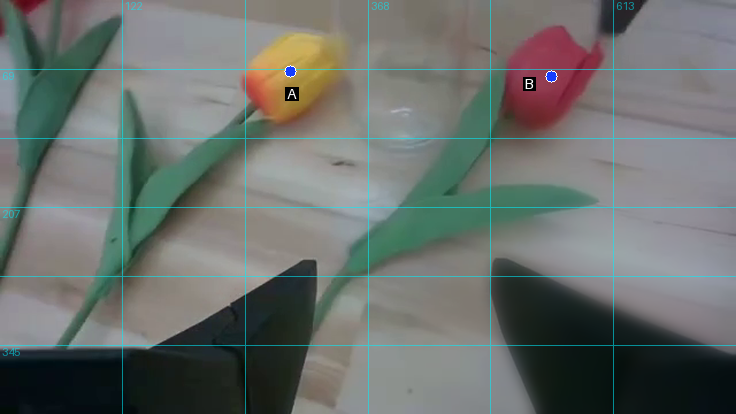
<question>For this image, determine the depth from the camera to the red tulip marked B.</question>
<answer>From the viewpoint of this photo, the red tulip marked B is 5.6 inches away.</answer>
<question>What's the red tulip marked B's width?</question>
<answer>The true width of the red tulip marked B is 1.3 inches.</answer>
